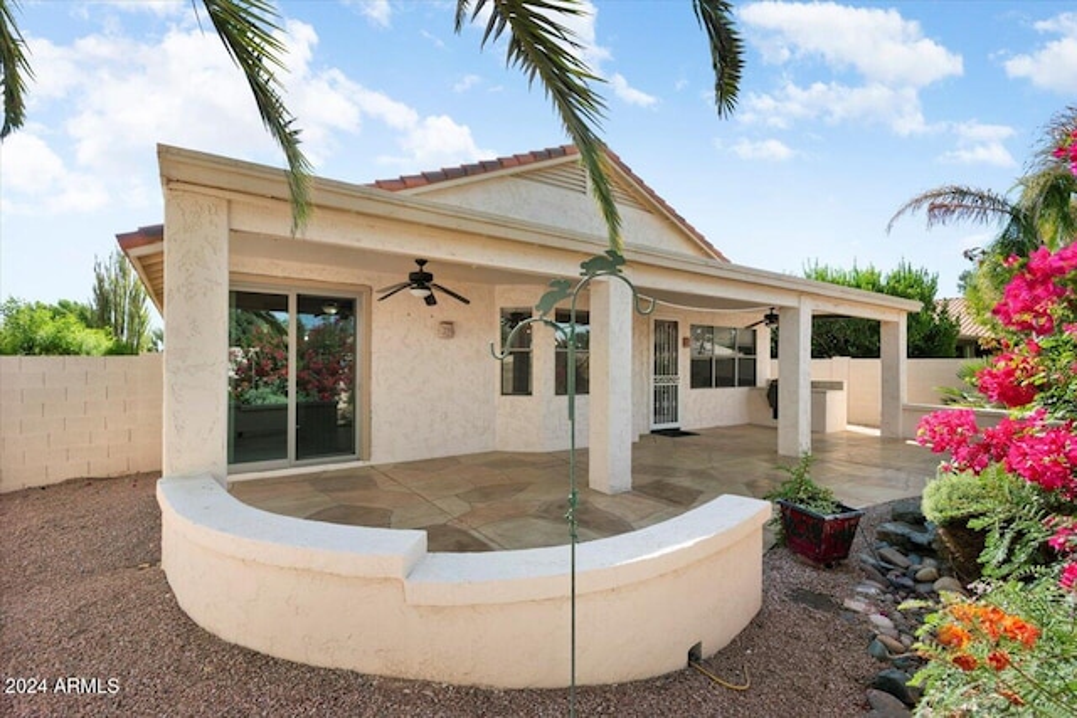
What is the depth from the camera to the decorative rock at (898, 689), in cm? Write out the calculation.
Edges: (876, 674), (919, 696)
Physical size parallel to the image plane ≈ 29.9 cm
Apparent size = √((919 − 876)² + (696 − 674)²) = 48 px
Focal length ≈ 470 px
Depth = focal length × physical size ÷ apparent size = 470 × 29.9 ÷ 48 = 292.8 cm
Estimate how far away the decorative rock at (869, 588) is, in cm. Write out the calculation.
Edges: (855, 586), (885, 590)
Physical size parallel to the image plane ≈ 27.4 cm
Apparent size = √((885 − 855)² + (590 − 586)²) = 30 px
Depth = focal length × physical size ÷ apparent size = 470 × 27.4 ÷ 30 = 429.3 cm
